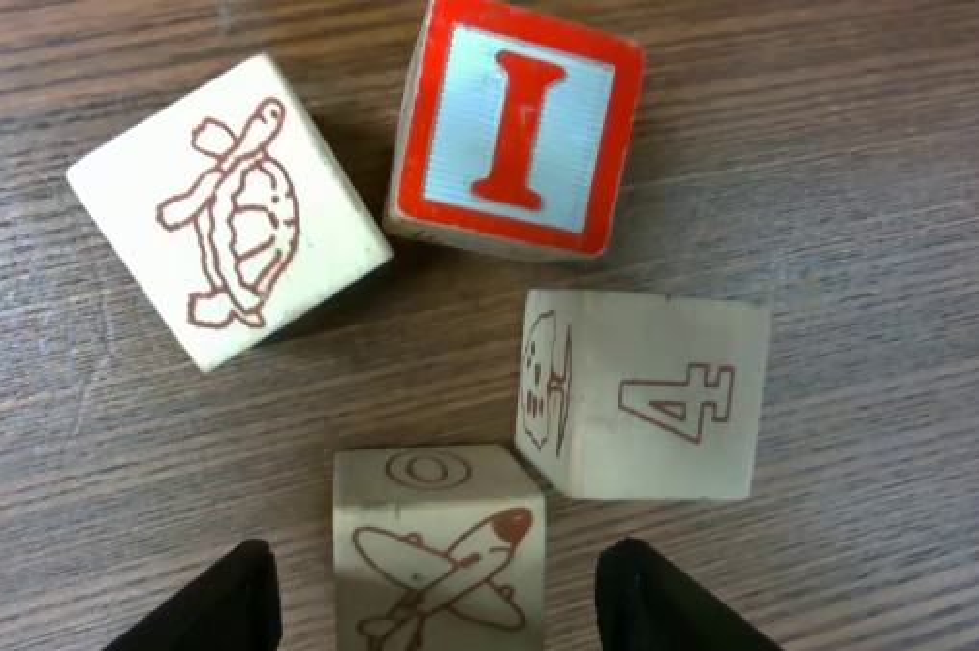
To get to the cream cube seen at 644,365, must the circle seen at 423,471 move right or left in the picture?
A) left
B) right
B)
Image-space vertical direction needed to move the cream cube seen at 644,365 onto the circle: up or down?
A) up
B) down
B)
